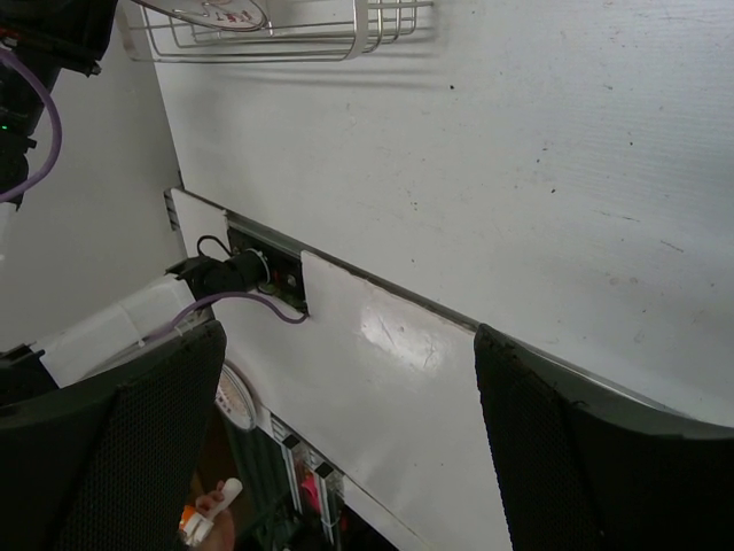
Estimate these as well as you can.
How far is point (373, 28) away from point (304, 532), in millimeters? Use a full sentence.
Point (373, 28) and point (304, 532) are 1115 mm apart.
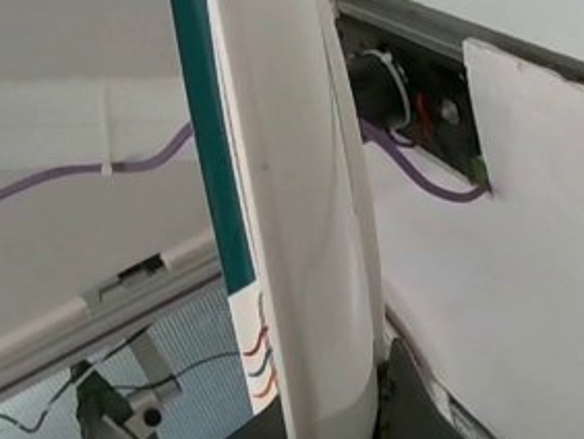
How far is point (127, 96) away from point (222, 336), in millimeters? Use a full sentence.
Point (127, 96) and point (222, 336) are 596 mm apart.
